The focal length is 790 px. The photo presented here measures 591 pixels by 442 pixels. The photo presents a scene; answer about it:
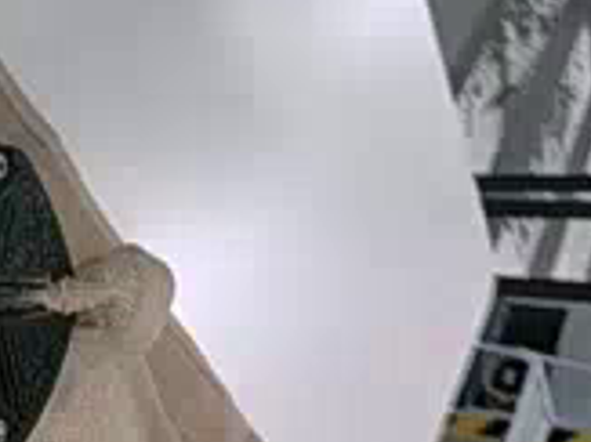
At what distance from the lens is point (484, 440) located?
7.712 feet

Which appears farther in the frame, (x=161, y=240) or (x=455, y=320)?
(x=455, y=320)

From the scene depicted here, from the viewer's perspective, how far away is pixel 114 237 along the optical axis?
0.327 m

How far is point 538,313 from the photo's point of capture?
2695 millimetres

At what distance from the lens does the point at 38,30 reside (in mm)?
306

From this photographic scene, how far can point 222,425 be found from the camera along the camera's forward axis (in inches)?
14.93

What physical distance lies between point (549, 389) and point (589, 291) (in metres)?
0.465

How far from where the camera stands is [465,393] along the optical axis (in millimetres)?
2570

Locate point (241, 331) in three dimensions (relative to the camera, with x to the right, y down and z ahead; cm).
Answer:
(-2.8, 5.8, 41.1)

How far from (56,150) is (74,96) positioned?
27mm

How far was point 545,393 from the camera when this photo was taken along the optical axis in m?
2.166

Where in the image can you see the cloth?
(135, 288)

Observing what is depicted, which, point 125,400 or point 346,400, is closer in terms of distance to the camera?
point 125,400

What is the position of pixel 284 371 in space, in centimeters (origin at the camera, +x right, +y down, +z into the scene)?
(-0.6, 8.6, 44.3)

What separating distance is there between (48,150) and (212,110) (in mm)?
106

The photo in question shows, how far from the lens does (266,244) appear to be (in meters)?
0.429

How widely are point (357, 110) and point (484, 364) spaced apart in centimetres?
225.2

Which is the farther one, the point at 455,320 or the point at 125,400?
the point at 455,320
